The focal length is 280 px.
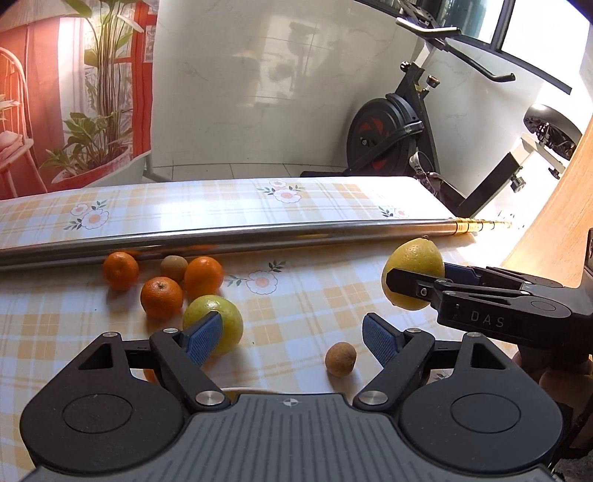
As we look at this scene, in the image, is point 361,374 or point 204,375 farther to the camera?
point 361,374

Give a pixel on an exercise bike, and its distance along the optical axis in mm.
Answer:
[393, 130], 1038 mm

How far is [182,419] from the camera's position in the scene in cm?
5.1

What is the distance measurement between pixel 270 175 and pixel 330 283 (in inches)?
46.51

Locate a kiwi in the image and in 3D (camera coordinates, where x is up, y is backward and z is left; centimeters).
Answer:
(173, 268), at (-1.6, -23.5, 10.7)

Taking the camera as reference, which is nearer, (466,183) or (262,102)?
(466,183)

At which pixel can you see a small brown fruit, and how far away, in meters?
(340,359), 0.205 meters

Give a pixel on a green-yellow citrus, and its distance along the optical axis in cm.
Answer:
(230, 325), 19.1 cm

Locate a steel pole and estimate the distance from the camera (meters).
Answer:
[222,235], 0.270 meters

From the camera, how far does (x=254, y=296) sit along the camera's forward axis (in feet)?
0.845

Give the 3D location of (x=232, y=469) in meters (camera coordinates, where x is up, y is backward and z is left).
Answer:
(-0.040, -0.038, 0.011)

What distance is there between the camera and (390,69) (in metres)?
1.177

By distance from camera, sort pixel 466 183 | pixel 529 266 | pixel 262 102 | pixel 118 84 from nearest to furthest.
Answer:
pixel 529 266, pixel 118 84, pixel 466 183, pixel 262 102

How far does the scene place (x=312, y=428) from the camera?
0.050 metres

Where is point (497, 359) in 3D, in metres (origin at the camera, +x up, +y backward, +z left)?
(-0.036, -0.068, -0.068)

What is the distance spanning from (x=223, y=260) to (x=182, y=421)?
0.774 ft

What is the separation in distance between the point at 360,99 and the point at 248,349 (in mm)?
1458

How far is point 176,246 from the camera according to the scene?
253mm

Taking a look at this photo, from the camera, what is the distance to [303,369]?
0.704 ft

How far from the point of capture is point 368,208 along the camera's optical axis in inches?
16.26

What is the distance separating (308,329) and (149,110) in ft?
3.352

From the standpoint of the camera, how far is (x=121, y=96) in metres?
0.703
